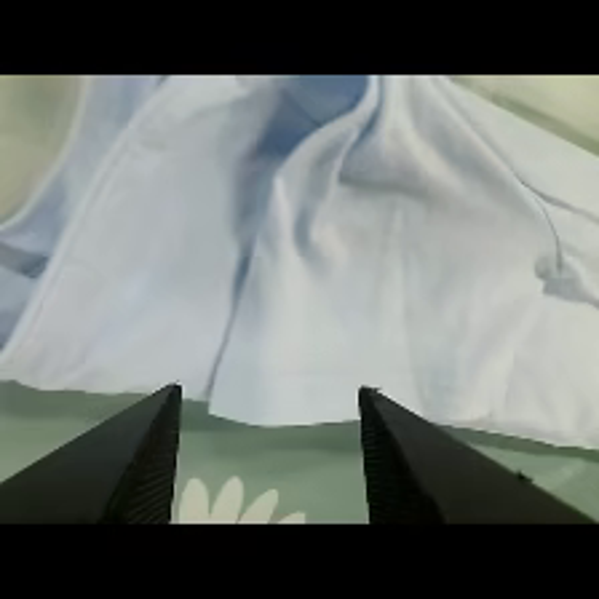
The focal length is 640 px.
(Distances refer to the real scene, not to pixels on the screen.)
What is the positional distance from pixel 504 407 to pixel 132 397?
22.0 cm

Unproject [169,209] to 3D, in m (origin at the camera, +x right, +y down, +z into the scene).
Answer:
(-0.045, -0.041, 0.264)

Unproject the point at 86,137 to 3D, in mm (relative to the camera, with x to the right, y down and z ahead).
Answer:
(-73, -66, 244)

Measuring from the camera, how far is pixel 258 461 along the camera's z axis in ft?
0.99

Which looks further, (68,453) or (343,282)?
(343,282)

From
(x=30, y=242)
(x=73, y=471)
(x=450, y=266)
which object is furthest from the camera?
(x=450, y=266)

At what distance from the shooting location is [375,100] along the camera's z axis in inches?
11.83

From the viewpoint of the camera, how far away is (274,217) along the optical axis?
287mm

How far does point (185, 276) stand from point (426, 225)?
130mm

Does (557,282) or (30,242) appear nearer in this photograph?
(30,242)

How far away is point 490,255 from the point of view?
1.147 ft

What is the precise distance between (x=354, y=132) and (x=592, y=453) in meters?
0.27

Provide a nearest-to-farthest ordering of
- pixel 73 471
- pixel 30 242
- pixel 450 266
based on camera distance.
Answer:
pixel 73 471
pixel 30 242
pixel 450 266

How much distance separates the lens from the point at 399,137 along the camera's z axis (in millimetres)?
311

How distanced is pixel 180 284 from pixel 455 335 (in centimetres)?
15.9

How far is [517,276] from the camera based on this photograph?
36.1 cm

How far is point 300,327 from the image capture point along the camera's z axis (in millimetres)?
302

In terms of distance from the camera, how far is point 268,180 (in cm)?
28.2

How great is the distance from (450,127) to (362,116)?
53mm

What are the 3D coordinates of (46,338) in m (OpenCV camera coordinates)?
(-0.090, 0.011, 0.248)

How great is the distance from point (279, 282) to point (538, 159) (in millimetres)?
170

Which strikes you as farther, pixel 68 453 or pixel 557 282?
pixel 557 282

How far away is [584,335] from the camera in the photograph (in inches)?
15.57
